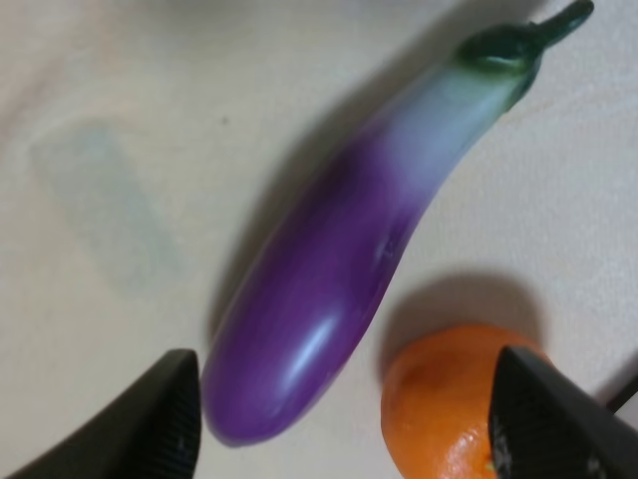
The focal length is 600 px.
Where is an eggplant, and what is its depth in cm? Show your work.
Location: (343, 244)
Endpoints: (214, 433), (502, 24)
Apparent span = √((502 - 214)² + (433 - 24)²) = 500 px
True span ≈ 14.8 cm
Distance from the camera = focal length × true span / apparent span = 600 × 14.8 / 500 = 17.8 cm
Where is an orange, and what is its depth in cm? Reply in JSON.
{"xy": [454, 404], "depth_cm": 19.9}
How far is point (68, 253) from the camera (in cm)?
21.9
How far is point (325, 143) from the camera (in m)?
0.201
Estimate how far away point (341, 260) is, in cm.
17.0
